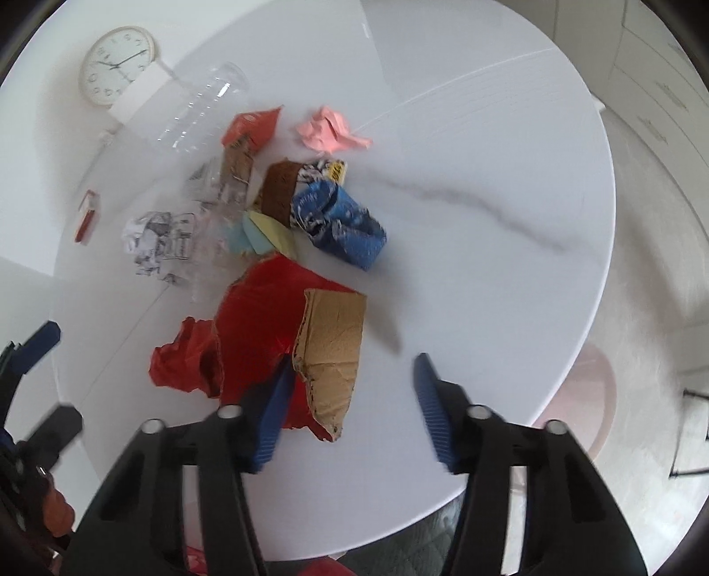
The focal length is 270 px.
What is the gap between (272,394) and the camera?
0.286 feet

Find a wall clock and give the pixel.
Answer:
(118,64)

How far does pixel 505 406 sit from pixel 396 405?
59mm

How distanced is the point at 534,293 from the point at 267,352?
138 millimetres

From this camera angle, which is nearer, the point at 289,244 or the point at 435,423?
the point at 435,423

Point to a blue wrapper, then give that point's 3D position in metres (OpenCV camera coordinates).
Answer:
(346, 222), at (-0.004, -0.036, 0.136)

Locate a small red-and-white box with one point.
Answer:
(87,217)

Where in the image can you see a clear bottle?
(200, 111)

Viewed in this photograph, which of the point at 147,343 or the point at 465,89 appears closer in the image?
the point at 465,89

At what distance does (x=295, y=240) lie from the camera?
17.0 cm

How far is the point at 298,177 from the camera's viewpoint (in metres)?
0.160

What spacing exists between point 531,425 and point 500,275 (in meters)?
0.085

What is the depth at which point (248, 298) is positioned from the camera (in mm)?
115

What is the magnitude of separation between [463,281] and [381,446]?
0.326 ft

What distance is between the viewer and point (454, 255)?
142mm

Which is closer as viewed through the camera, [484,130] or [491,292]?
[491,292]

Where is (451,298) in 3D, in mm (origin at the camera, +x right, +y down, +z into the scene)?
(51, 3, 137)

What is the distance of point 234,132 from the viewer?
190mm

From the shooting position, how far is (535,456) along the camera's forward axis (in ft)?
0.198

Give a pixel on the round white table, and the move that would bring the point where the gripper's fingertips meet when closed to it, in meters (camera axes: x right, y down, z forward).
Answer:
[488, 146], offset (0.090, -0.135, 0.020)

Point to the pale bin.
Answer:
(590, 390)

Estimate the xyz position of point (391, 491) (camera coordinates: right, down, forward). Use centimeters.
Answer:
(2.1, 11.1, 12.2)

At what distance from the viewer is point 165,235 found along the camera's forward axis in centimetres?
17.0
